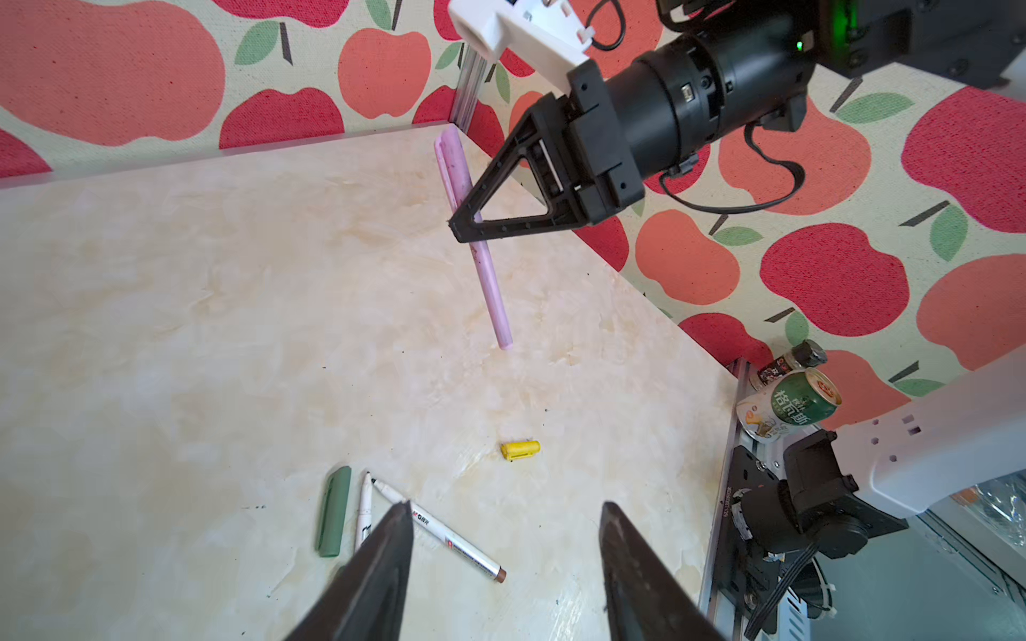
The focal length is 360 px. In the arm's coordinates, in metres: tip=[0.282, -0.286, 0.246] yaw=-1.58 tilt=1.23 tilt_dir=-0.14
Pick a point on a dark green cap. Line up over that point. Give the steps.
Dark green cap: pixel (333, 510)
Going straight down, the gripper lands at: (381, 612)
Error right in the picture ≈ -0.050 m
Error up in the picture ≈ 0.056 m
Picture right, in the arm's axes = (cos(yaw), sin(yaw)) = (cos(-1.58), sin(-1.58)) = (-0.009, -1.000)
Picture up, in the arm's axes = (-sin(yaw), cos(yaw)) = (1.000, -0.009)
Move = error right × picture right + error up × picture up = -0.050 × (-0.009, -1.000) + 0.056 × (1.000, -0.009) = (0.056, 0.049) m
New position = tip + move = (0.282, -0.286) + (0.056, 0.049) = (0.338, -0.237) m
Length of the move = √(0.056² + 0.049²) = 0.074 m
Lined up before moving (within 0.02 m)? 0.074 ≥ 0.02, so no
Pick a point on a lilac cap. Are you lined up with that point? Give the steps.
Lilac cap: pixel (455, 166)
Going straight down, the gripper lands at: (381, 612)
Error right in the picture ≈ -0.026 m, ignoring height (the point only appears right of the landing spot because of the viewpoint)
Error up in the picture ≈ 0.188 m
Picture right, in the arm's axes = (cos(yaw), sin(yaw)) = (cos(-1.58), sin(-1.58)) = (-0.009, -1.000)
Picture up, in the arm's axes = (-sin(yaw), cos(yaw)) = (1.000, -0.009)
Move = error right × picture right + error up × picture up = -0.026 × (-0.009, -1.000) + 0.188 × (1.000, -0.009) = (0.188, 0.024) m
New position = tip + move = (0.282, -0.286) + (0.188, 0.024) = (0.470, -0.262) m
Length of the move = √(0.188² + 0.024²) = 0.190 m
Lined up (within 0.02 m)? 0.190 ≥ 0.02, so no
